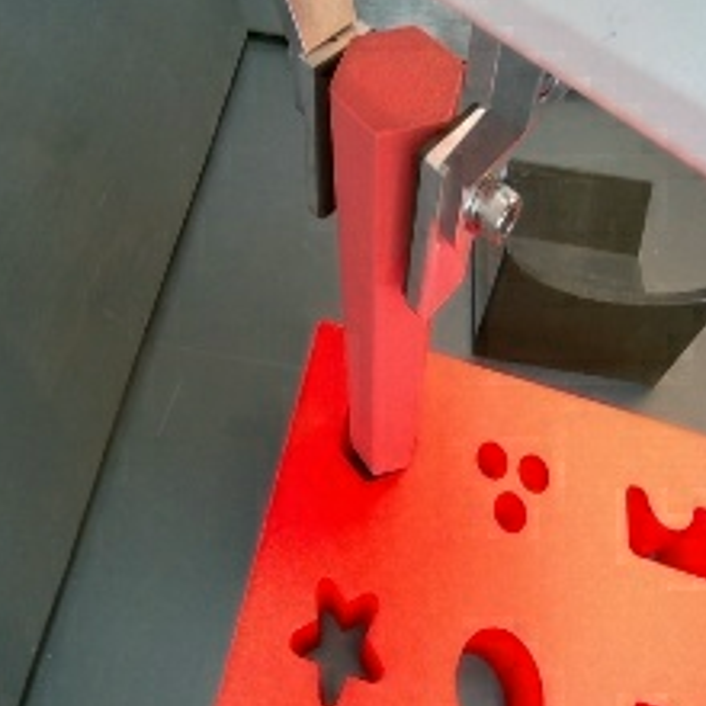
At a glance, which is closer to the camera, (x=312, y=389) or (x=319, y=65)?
(x=319, y=65)

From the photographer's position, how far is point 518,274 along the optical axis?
27.1 cm

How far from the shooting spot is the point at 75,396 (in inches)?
10.73

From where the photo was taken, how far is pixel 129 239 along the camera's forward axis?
314 millimetres

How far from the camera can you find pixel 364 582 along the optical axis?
0.217 m

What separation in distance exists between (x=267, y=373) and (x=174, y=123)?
0.528ft

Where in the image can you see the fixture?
(588, 284)

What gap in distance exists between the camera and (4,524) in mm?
237

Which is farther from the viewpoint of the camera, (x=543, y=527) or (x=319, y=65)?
(x=543, y=527)

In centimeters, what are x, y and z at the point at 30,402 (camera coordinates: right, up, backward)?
(-16.5, -1.9, -25.4)

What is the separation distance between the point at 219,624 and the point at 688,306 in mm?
277

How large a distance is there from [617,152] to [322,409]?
1.052 feet

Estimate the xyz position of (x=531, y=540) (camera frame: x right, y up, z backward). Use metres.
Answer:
(0.080, -0.064, -0.228)

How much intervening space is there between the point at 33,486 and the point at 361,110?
22.9 cm

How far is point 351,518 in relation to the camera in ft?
0.749

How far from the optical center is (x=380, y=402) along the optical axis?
186mm

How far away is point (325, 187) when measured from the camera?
5.59 inches

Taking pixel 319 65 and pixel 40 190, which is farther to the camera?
pixel 40 190
